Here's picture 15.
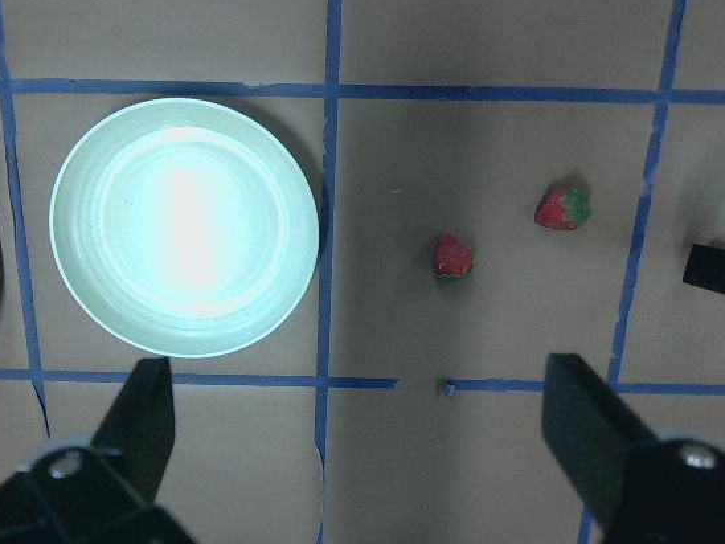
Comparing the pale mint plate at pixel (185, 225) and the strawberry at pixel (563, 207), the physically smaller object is the strawberry.
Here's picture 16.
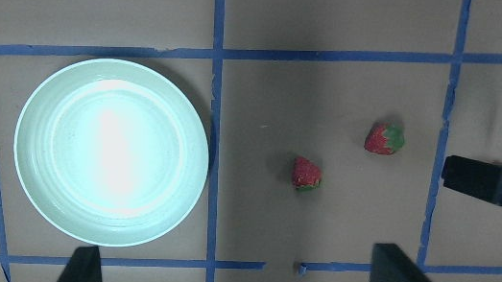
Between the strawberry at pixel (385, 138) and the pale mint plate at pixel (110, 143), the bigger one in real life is the pale mint plate.
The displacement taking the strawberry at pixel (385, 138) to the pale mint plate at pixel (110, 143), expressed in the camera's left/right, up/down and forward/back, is 27.5 cm left, 0.4 cm down and 2.8 cm forward.
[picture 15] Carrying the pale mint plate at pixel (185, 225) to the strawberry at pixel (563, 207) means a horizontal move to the right in the frame.
